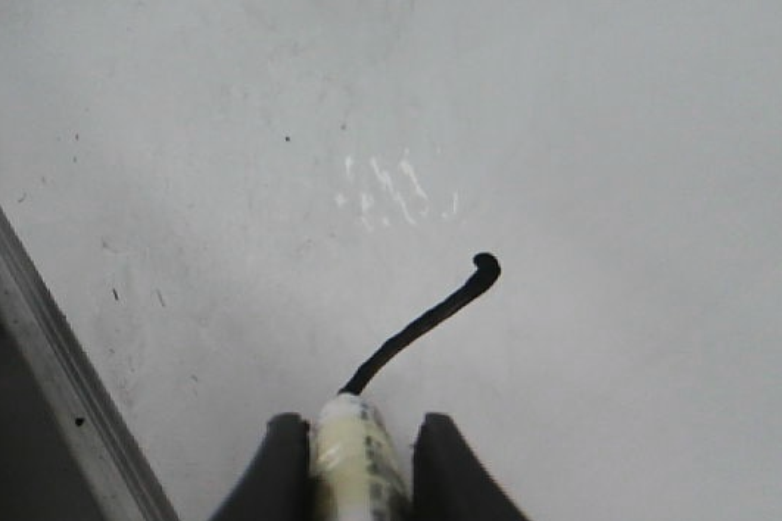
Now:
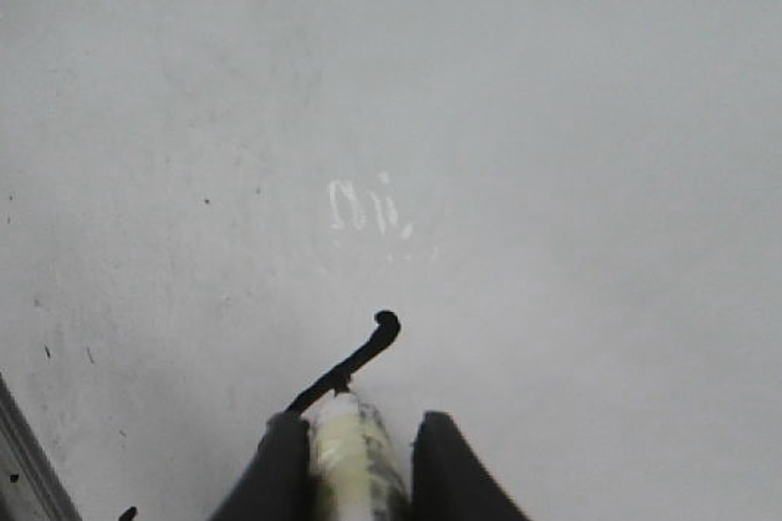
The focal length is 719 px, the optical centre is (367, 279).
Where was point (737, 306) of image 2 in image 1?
out of view
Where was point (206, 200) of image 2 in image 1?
[287, 138]
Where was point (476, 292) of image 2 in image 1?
[591, 231]
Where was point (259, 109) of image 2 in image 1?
[347, 40]
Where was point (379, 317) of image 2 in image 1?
[477, 259]
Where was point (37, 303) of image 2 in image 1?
[104, 245]
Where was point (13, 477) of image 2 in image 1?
[79, 421]
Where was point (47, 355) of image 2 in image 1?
[115, 297]
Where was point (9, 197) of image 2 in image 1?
[75, 136]
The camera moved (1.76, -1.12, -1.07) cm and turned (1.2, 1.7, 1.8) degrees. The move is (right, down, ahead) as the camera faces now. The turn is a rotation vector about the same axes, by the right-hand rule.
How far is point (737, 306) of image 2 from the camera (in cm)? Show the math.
Same point in image 1: out of view, so can't triangulate
Depth ≈ 14.0 cm
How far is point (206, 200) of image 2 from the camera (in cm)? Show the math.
Same point in image 1: (287, 138)
Lens distortion: small
Corrected for the turn = (287, 138) rotated by (-1.2, -1.7, -1.8) degrees = (262, 156)
Parallax in x = 262 − 206 = 56 px
Pixels from centre = 262 − 367 = -105 px
Depth = (focal length × move right − pixels from centre × move ahead) / parallax = (719 × 1.76 − (-105) × (-1.07)) / 56 = (1265.44 − 112.35) / 56 = 1153.09 / 56 = 20.6 cm
